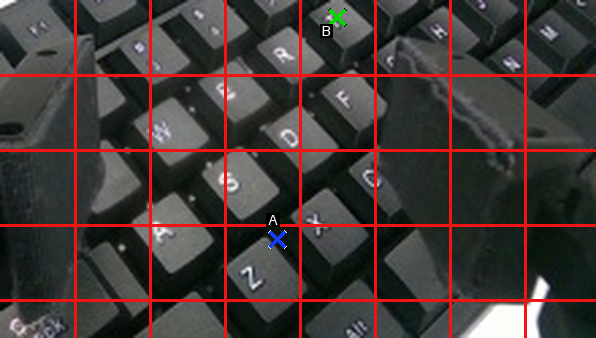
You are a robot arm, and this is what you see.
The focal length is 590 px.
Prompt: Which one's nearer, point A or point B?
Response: Point A.

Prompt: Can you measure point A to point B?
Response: 6.3 cm.

